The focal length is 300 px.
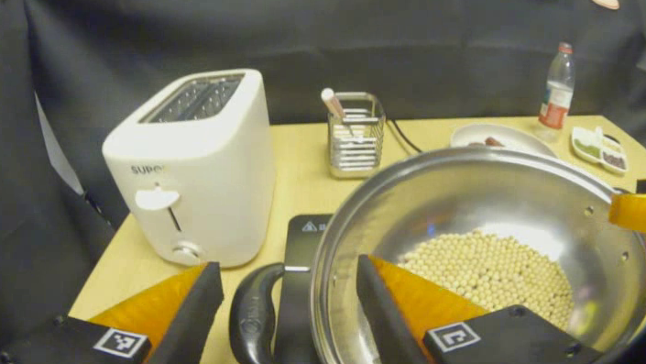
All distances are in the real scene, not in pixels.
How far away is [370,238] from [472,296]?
4.65 inches

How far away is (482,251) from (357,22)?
48.0cm

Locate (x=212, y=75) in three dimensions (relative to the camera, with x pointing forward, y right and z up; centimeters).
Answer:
(35.0, -14.9, 16.2)

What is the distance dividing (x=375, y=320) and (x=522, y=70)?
29.51 inches

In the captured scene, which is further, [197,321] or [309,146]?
[309,146]

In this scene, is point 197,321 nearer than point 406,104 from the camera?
Yes

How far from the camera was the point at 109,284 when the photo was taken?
0.879 feet

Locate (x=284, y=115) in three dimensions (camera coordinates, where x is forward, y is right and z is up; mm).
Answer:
(594, -79, 156)

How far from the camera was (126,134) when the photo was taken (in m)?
0.220

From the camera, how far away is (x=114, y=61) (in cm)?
43.5

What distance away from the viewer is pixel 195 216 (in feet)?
0.831

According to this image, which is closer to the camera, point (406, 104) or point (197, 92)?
point (197, 92)

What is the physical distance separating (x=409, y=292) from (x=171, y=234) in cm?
24.4

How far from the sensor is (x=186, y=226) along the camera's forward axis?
26.1 cm

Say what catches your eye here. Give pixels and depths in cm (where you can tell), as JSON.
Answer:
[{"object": "wire mesh holder", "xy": [355, 135]}, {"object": "pink-tipped stick", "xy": [333, 104], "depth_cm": 35.9}, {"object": "black induction cooktop", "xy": [301, 263], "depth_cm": 26.1}, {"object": "white two-slot toaster", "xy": [193, 167], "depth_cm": 21.6}, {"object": "stainless steel pot", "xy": [482, 255], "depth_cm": 25.6}]

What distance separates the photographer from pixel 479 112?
630mm

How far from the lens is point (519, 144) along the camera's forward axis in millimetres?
501

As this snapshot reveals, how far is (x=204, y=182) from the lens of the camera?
0.229 m
